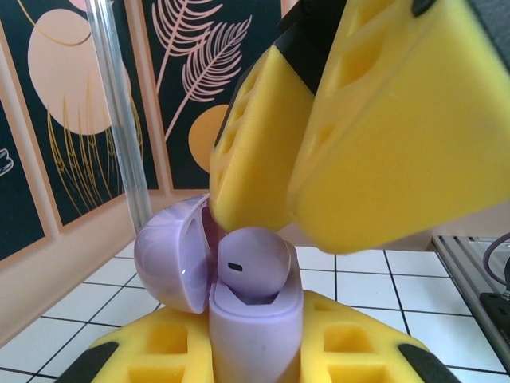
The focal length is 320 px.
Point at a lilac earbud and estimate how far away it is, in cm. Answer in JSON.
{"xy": [253, 255], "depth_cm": 6.3}
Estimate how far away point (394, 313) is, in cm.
48.4
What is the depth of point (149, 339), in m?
0.067
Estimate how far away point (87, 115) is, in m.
0.693
